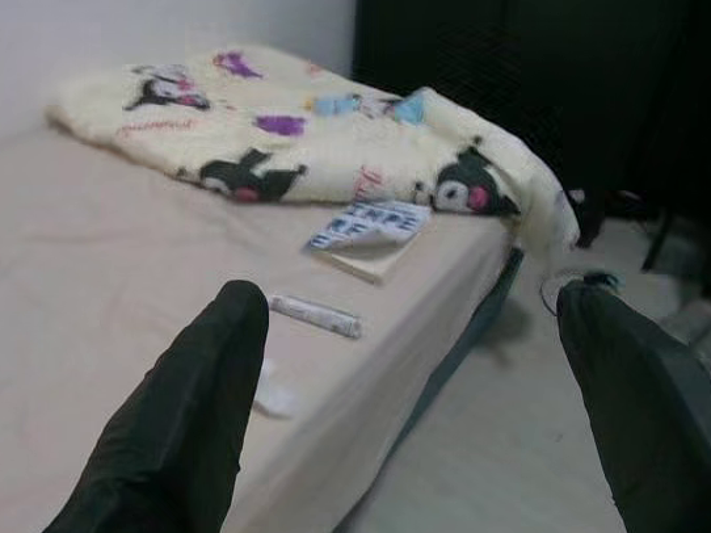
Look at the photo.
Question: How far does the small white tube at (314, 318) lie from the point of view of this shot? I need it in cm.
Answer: 74.9 centimetres

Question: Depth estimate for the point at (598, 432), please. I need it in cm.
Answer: 9.8 centimetres

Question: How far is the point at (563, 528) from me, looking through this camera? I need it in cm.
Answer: 101.7 centimetres

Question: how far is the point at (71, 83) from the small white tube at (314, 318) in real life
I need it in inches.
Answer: 31.9 inches

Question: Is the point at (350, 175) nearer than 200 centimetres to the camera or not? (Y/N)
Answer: Y

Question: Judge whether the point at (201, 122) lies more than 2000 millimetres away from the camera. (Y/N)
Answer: N

